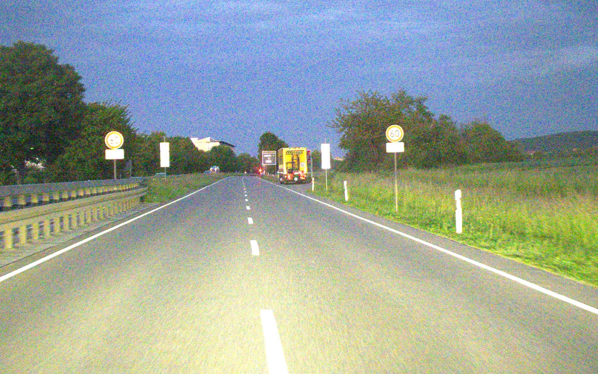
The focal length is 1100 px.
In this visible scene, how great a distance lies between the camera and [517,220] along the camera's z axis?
27.9 metres

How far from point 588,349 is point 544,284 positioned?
5.29 meters

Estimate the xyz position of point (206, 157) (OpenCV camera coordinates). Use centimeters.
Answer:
(-647, -207, 7714)

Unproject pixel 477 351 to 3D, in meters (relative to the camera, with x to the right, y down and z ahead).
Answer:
(1.52, 1.39, 9.36)

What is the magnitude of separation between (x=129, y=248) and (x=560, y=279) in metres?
8.77

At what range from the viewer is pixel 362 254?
19.9m

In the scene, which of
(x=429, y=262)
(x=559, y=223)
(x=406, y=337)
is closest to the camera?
(x=406, y=337)

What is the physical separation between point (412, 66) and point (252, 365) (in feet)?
99.3

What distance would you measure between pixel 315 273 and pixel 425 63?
2285 centimetres

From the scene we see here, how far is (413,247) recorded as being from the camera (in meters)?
21.3

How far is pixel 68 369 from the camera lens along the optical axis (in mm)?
8469

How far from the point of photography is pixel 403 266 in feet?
57.1

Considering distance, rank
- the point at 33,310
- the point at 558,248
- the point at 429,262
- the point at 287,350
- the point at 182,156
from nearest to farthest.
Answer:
1. the point at 287,350
2. the point at 33,310
3. the point at 429,262
4. the point at 558,248
5. the point at 182,156

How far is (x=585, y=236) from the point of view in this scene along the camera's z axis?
72.0 ft

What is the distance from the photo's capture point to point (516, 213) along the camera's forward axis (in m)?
28.8

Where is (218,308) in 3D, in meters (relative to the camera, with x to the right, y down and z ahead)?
(-0.88, 1.33, 12.06)

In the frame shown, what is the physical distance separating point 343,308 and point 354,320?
1.06m

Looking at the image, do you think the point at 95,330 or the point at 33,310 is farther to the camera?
the point at 33,310

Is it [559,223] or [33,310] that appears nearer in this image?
[33,310]

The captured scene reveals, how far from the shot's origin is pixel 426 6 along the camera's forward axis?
37.6 m

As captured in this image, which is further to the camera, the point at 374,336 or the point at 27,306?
the point at 27,306

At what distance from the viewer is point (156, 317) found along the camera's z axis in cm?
1127

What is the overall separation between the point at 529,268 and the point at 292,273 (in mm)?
3773
